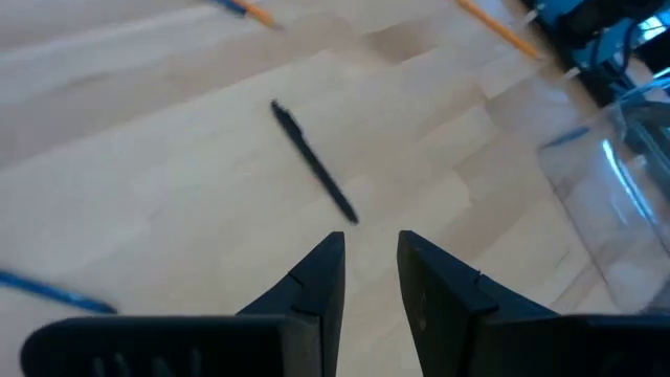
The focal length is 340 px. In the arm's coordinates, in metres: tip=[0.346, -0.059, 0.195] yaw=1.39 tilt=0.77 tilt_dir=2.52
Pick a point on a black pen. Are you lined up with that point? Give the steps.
Black pen: at (291, 129)
Where the gripper would land if lowered straight down: (260, 285)
Error right in the picture ≈ 0.019 m
Error up in the picture ≈ 0.149 m
Picture right, in the arm's axes = (cos(yaw), sin(yaw)) = (cos(1.39), sin(1.39)) = (0.180, 0.984)
Picture up, in the arm's axes = (-sin(yaw), cos(yaw)) = (-0.984, 0.180)
Move = error right × picture right + error up × picture up = 0.019 × (0.180, 0.984) + 0.149 × (-0.984, 0.180) = (-0.143, 0.046) m
Target = tip + move = (0.346, -0.059) + (-0.143, 0.046) = (0.203, -0.013) m
Length of the move = √((-0.143)² + 0.046²) = 0.150 m
Lined up (within 0.02 m)? 0.150 ≥ 0.02, so no
